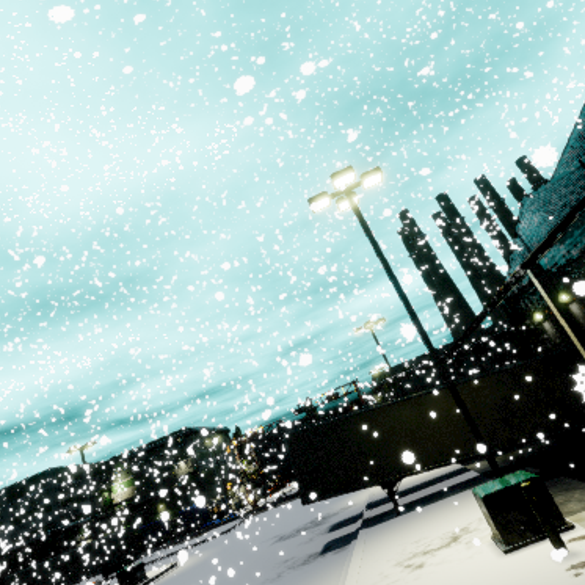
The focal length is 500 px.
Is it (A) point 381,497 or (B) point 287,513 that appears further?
(B) point 287,513

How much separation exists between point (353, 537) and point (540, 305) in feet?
60.0

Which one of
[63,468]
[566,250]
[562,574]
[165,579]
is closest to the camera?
[562,574]

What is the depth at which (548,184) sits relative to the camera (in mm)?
23783

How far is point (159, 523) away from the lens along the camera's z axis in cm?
7058

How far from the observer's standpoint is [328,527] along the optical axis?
91.5 feet

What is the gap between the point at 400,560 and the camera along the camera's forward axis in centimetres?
1440

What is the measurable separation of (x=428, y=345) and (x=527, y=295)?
70.7 feet

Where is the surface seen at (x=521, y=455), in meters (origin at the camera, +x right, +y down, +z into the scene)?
(11.99, 8.38, 30.06)

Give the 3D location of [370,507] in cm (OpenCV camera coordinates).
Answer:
(352, 1007, 2652)

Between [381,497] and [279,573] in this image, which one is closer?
[279,573]

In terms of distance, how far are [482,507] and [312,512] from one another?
94.1 feet

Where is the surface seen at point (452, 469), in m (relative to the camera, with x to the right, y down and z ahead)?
(8.03, 8.87, 28.79)

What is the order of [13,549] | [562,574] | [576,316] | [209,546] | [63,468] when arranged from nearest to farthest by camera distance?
[562,574] < [576,316] < [209,546] < [13,549] < [63,468]

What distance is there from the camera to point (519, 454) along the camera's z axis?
101ft

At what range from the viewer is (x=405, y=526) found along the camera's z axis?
1870 centimetres

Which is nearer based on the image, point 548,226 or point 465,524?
point 465,524

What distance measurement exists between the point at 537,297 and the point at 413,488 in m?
13.4

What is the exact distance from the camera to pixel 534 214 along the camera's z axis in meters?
26.6

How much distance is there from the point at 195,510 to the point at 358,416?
55882mm

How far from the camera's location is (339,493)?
2155cm

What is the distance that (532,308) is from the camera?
110 feet

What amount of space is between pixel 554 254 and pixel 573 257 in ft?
5.46
